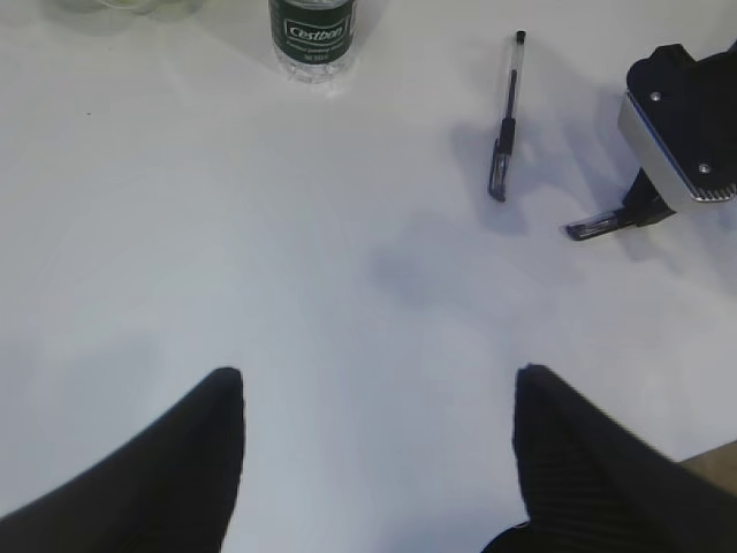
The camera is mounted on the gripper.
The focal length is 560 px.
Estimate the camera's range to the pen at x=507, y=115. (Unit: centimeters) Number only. 42.9
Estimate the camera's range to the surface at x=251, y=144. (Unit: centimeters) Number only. 40.6
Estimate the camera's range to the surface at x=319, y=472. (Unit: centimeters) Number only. 34.1
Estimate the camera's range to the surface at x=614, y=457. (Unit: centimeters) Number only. 8.2
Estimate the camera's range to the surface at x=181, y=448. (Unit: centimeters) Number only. 8.7
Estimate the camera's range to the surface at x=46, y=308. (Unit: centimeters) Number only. 35.7
